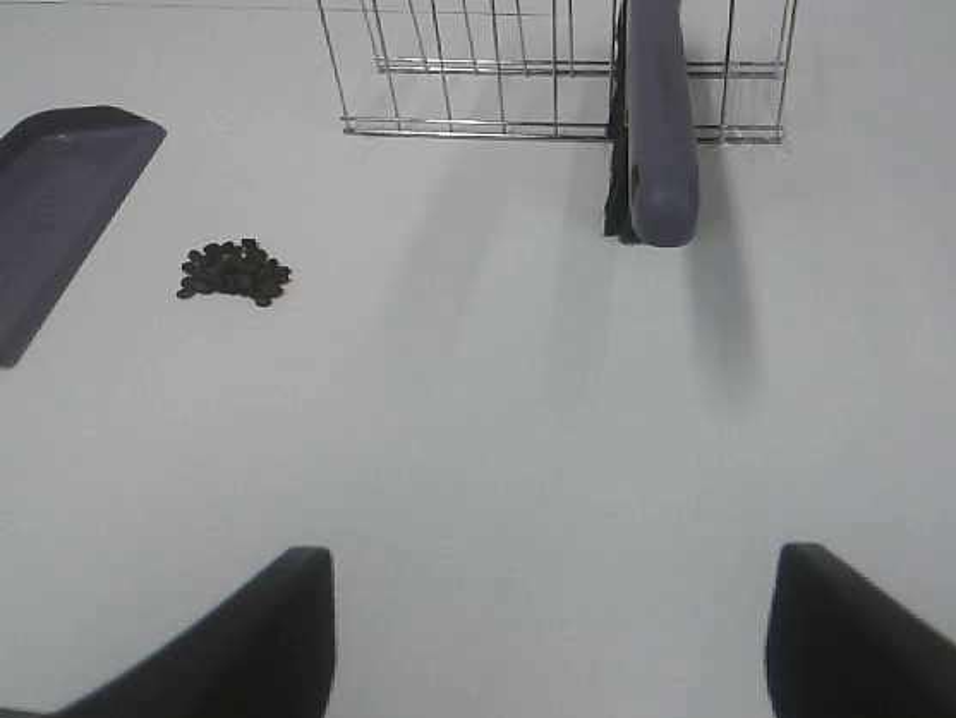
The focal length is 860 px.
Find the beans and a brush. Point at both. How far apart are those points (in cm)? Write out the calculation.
Beans: at (235, 272), depth ~ 51.0 cm
Brush: at (659, 127), depth ~ 34.8 cm
Gap in the image plane ~ 23.3 cm
Depth gap = 51.0 - 34.8 = 16.2 cm
Distance = sqrt(gap in the image plane**2 + depth gap**2) = sqrt(23.3**2 + 16.2**2) = 28.4 cm
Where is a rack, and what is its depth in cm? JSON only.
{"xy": [481, 78], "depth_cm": 63.5}
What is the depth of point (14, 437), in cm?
44.2
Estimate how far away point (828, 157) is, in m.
0.56
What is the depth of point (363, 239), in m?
0.53
